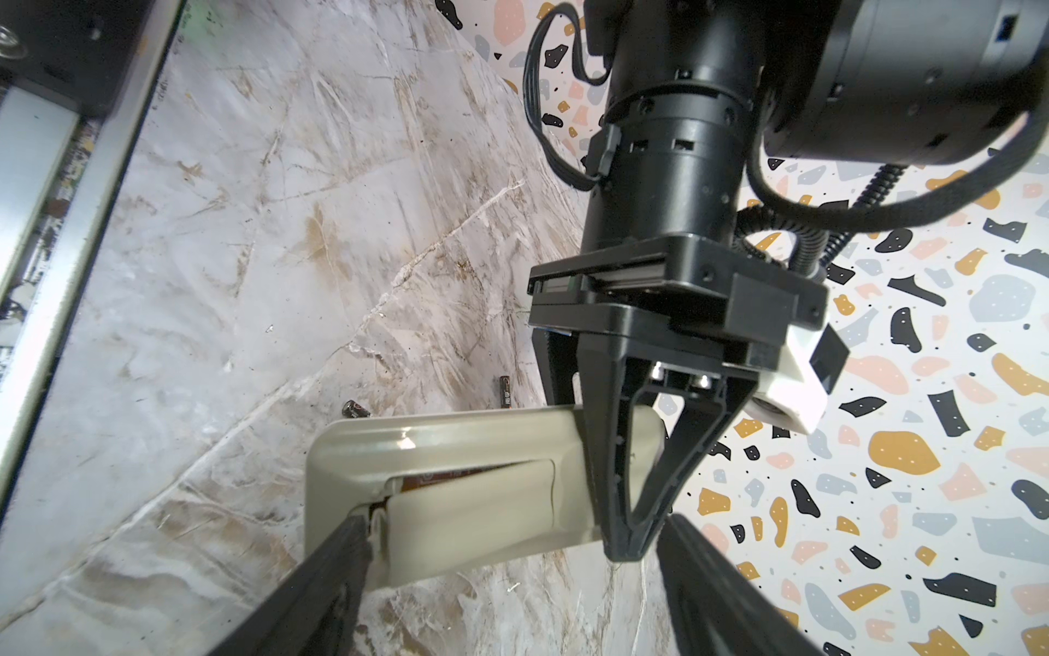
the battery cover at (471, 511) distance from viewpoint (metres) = 0.112
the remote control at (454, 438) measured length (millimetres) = 89
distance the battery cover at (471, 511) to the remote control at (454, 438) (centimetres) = 2.2
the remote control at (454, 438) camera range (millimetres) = 112
